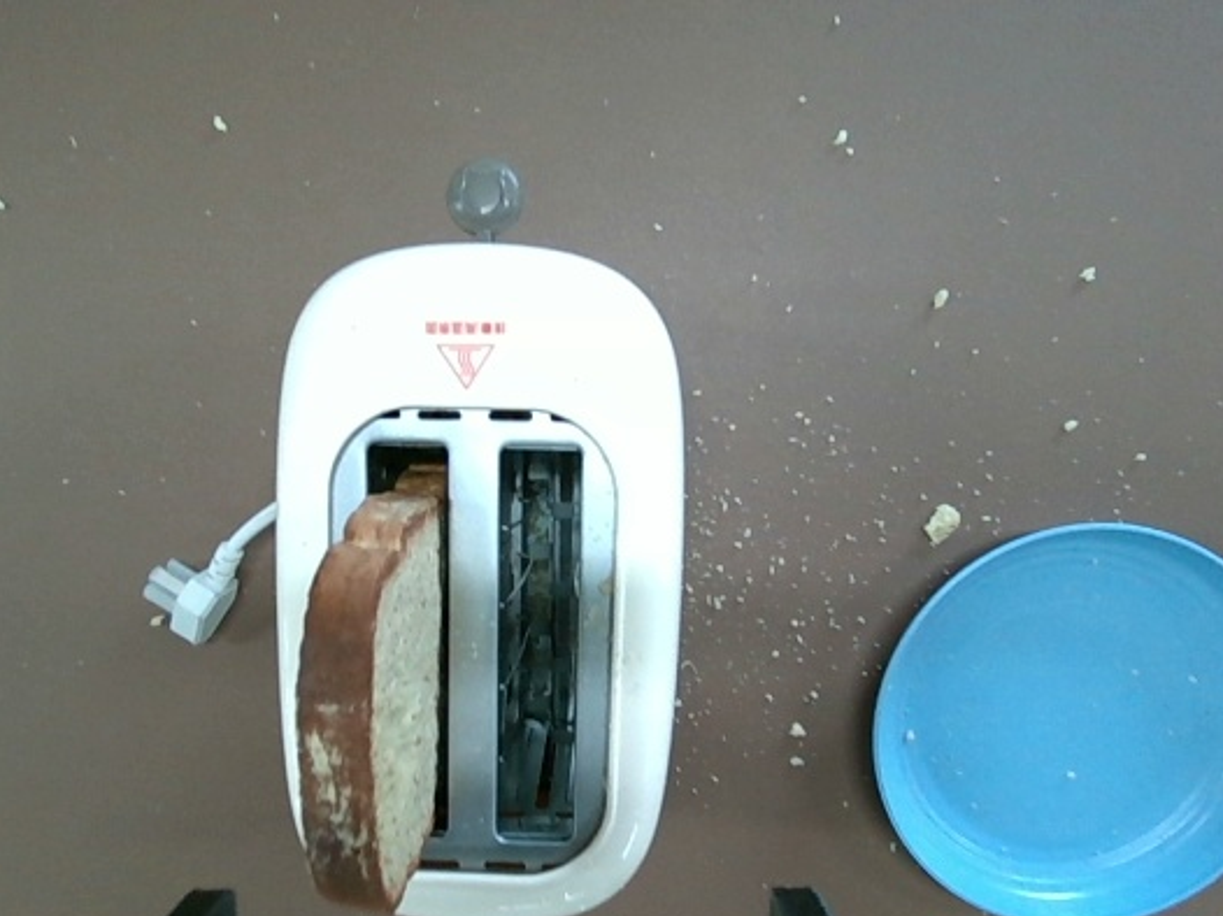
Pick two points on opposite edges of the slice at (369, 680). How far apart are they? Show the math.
Real size: about 10.9 cm
Edges: (363, 905), (375, 496)
Size in pixels = sqrt((375 - 363)^2 + (905 - 496)^2) = 409 px
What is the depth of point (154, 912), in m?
0.48
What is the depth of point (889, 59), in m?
0.40
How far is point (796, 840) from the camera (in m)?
0.46
